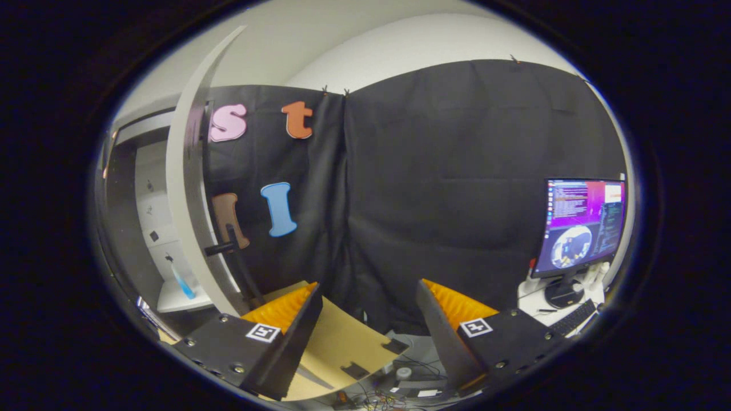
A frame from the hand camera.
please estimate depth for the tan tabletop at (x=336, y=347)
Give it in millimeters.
481 mm

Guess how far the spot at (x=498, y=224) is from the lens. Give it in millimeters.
602 mm

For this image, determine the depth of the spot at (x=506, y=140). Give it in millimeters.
508 mm

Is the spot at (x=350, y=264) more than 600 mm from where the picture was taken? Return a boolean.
true

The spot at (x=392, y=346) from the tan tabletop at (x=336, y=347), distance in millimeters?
194 mm

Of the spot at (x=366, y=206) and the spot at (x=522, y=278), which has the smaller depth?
the spot at (x=522, y=278)

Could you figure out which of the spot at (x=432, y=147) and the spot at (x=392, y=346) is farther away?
the spot at (x=432, y=147)

